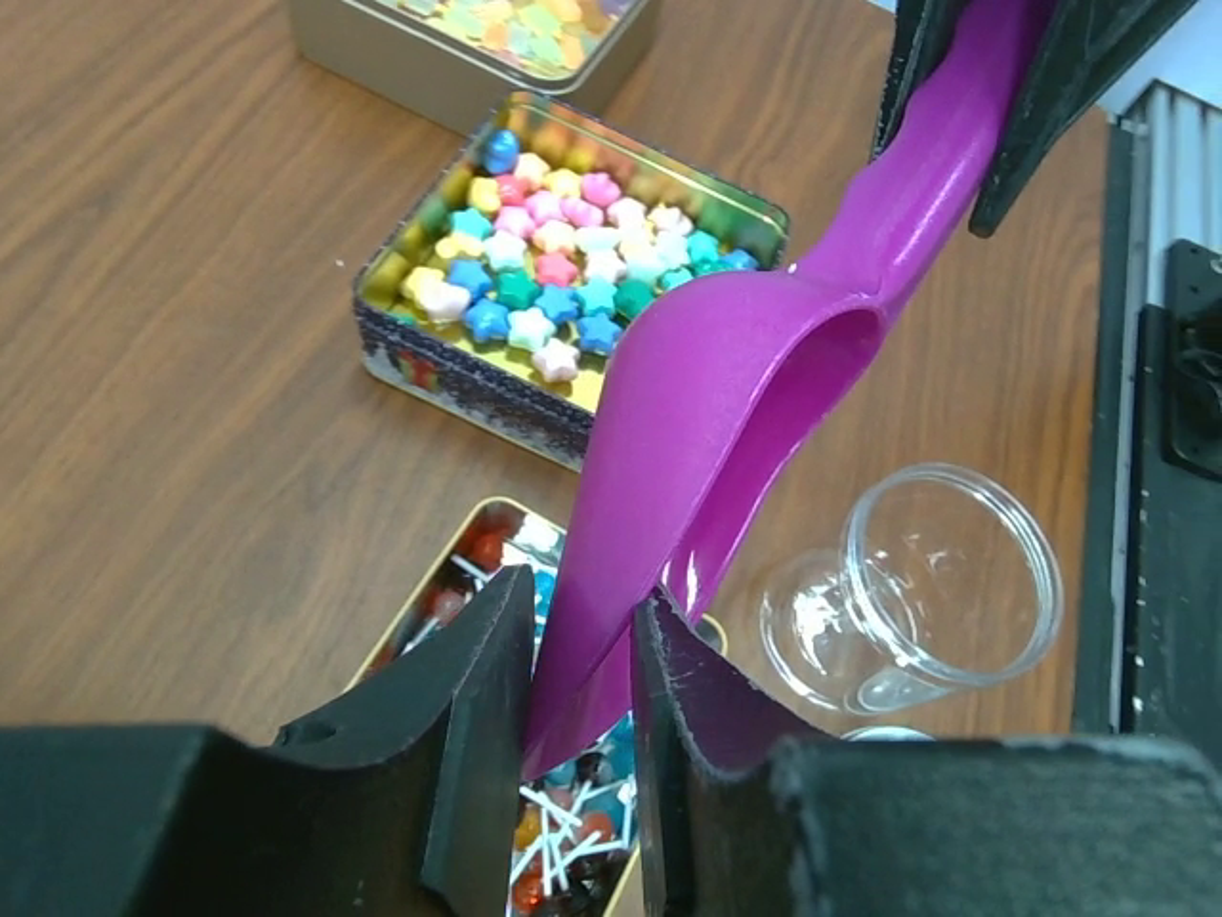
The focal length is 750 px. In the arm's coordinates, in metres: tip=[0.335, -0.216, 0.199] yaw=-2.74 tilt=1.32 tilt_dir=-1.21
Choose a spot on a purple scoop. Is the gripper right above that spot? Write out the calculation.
Purple scoop: at (680, 469)
Where the gripper would land: (582, 587)
Gap right in the picture ≈ 0.012 m
Gap up in the picture ≈ 0.011 m
Picture right, in the arm's axes = (cos(yaw), sin(yaw)) = (cos(-2.74), sin(-2.74)) = (-0.920, -0.391)
Picture up, in the arm's axes = (-sin(yaw), cos(yaw)) = (0.391, -0.920)
Move = gap right × picture right + gap up × picture up = 0.012 × (-0.920, -0.391) + 0.011 × (0.391, -0.920) = (-0.007, -0.015) m
Target = tip + move = (0.335, -0.216) + (-0.007, -0.015) = (0.328, -0.231) m
Length of the move = √((-0.007)² + (-0.015)²) = 0.017 m
Lined up (within 0.02 m)? 0.017 < 0.02, so yes
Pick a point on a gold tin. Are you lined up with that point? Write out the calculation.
Gold tin: at (443, 58)
Where the gripper would land: (582, 587)
Gap right in the picture ≈ -0.067 m
Gap up in the picture ≈ 0.339 m
Picture right, in the arm's axes = (cos(yaw), sin(yaw)) = (cos(-2.74), sin(-2.74)) = (-0.920, -0.391)
Picture up, in the arm's axes = (-sin(yaw), cos(yaw)) = (0.391, -0.920)
Move = gap right × picture right + gap up × picture up = -0.067 × (-0.920, -0.391) + 0.339 × (0.391, -0.920) = (0.194, -0.286) m
Target = tip + move = (0.335, -0.216) + (0.194, -0.286) = (0.529, -0.502) m
Length of the move = √(0.194² + (-0.286)²) = 0.346 m
Lined up (within 0.02 m)? 0.346 ≥ 0.02, so no
